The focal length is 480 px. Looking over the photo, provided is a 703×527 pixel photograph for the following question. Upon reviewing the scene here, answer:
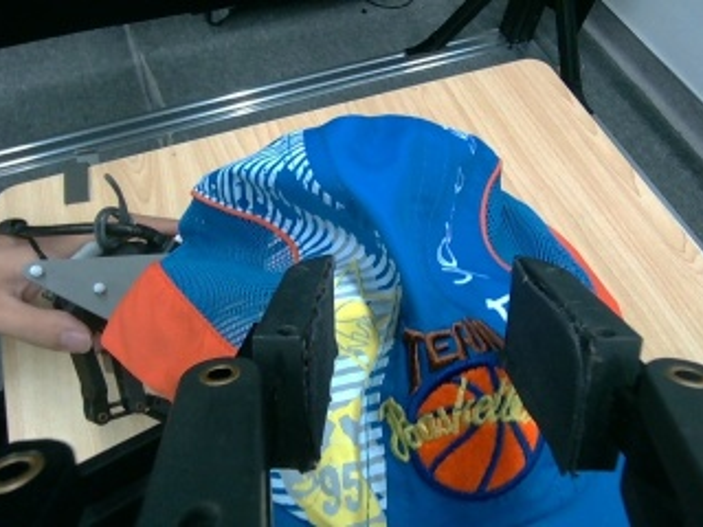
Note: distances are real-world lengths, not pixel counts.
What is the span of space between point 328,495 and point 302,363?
6.9cm

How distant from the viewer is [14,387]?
0.367 m

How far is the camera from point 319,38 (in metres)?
1.466

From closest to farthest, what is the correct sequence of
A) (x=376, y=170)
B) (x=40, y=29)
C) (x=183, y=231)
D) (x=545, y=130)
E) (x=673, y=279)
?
(x=376, y=170), (x=183, y=231), (x=673, y=279), (x=545, y=130), (x=40, y=29)

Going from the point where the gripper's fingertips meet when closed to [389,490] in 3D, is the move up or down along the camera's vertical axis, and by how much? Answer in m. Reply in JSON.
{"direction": "down", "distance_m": 0.048}

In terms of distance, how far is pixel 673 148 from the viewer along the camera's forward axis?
1.309 m

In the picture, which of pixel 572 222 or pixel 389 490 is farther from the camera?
pixel 572 222

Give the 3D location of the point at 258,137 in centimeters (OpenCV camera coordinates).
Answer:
(-9.3, -12.7, 48.7)

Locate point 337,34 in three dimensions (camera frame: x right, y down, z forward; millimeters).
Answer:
(-42, -712, 1481)

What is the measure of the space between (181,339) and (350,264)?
7.7 cm

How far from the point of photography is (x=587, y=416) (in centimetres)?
6.8

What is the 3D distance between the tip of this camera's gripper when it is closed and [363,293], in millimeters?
21

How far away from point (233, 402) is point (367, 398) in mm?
63

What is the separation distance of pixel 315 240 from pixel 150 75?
56.22 inches

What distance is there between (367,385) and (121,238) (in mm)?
222

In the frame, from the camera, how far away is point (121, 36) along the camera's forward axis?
1.430 metres

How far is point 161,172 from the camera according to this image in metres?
0.463

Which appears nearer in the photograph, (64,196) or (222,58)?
(64,196)

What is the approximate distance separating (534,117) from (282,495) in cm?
49.5

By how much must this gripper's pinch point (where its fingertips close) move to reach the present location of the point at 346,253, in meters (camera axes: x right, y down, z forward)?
(-0.017, -0.009, 0.027)

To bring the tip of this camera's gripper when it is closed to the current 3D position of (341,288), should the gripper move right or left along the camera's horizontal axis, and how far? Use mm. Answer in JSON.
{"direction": "left", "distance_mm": 18}

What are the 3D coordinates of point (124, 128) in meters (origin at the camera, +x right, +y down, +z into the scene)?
(-0.584, -0.349, 1.265)

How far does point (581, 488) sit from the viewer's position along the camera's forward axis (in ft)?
0.350

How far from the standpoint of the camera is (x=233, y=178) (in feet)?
0.550

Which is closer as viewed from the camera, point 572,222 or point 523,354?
point 523,354

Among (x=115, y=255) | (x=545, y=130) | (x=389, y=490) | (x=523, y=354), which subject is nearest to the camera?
(x=523, y=354)

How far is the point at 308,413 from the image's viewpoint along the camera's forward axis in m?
0.074
